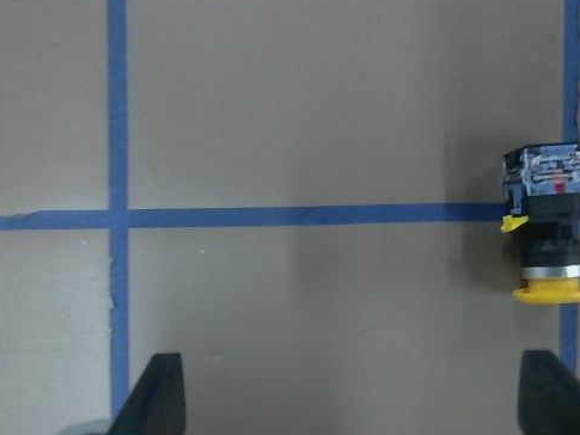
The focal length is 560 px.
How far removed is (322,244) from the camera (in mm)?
295

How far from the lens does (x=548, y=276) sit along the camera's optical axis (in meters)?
0.269

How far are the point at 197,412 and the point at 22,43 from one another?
21.2 centimetres

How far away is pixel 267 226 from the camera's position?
29.5 centimetres

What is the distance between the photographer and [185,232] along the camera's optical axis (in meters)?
0.295

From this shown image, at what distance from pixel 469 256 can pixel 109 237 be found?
190 millimetres

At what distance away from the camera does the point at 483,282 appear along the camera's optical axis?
297 millimetres

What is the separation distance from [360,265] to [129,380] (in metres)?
0.136

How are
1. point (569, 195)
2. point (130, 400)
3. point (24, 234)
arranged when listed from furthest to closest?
point (24, 234) > point (569, 195) > point (130, 400)

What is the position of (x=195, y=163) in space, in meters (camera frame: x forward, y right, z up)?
(0.294, -0.049, 0.028)

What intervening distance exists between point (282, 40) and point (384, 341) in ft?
0.550

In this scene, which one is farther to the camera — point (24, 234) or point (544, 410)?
point (24, 234)

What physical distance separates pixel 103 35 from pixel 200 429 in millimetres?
212

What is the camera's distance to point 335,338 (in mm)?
296

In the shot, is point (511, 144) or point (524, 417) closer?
point (524, 417)

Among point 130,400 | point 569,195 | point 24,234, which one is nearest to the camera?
point 130,400

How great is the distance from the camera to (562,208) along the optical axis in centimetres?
26.6

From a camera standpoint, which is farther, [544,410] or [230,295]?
[230,295]

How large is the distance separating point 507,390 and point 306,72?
202 mm

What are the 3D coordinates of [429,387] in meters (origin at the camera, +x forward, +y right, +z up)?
(0.297, 0.075, -0.092)

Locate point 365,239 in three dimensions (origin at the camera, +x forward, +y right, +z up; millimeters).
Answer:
(296, 40, -12)

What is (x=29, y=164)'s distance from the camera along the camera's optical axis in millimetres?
293

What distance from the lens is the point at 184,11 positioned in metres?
0.294
